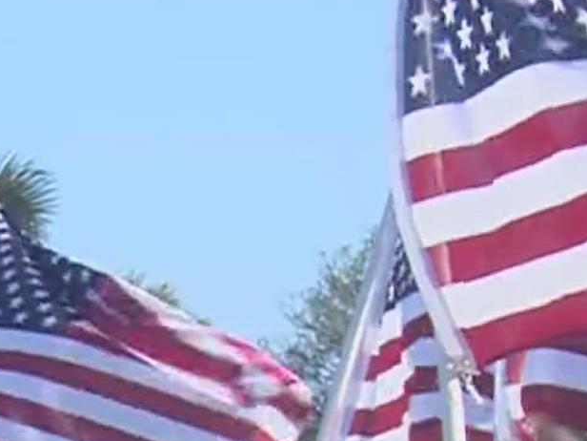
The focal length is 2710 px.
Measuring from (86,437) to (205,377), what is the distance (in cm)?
71

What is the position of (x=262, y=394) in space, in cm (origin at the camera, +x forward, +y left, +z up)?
(1150, 13, -74)

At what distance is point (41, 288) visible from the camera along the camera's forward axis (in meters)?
12.5

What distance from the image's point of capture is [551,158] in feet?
25.8

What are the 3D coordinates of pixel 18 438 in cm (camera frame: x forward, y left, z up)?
(1228, 125, -99)

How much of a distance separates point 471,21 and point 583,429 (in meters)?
1.41

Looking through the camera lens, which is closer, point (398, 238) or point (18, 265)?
point (398, 238)

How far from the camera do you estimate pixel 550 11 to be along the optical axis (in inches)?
316

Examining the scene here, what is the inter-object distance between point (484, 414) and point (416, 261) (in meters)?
2.76

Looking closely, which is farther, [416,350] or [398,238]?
[416,350]

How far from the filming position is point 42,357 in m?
12.3

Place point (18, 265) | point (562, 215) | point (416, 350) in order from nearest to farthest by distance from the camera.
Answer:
point (562, 215) < point (416, 350) < point (18, 265)

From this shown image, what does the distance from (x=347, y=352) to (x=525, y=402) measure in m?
1.25

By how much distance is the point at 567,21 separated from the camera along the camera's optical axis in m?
7.97

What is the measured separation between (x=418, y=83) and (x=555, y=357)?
3.50 ft

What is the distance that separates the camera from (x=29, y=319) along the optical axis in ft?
40.8

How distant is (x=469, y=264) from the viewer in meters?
7.88

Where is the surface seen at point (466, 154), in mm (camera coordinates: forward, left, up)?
(7981, -505, 193)

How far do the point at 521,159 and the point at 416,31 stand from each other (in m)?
0.63

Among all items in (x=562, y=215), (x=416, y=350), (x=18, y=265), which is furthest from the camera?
(x=18, y=265)

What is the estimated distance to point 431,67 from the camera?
822 cm

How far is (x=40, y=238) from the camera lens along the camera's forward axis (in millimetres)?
31220
